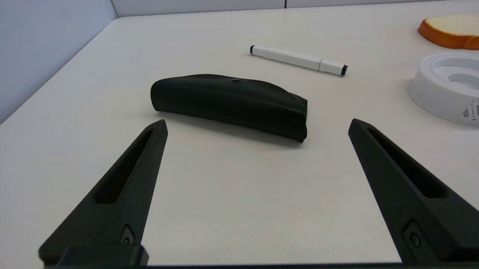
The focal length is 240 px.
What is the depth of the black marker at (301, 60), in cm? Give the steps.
Actual size ≈ 15.7 cm
Opposite edges: (250, 49), (346, 70)
Size in pixels = sqrt((346 - 250)^2 + (70 - 49)^2) = 98 px
Distance = focal length * actual size / size in pixels = 240 * 15.7 / 98 = 38.4 cm
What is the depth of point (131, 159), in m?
0.09
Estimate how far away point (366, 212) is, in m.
0.19
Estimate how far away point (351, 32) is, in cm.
46.2
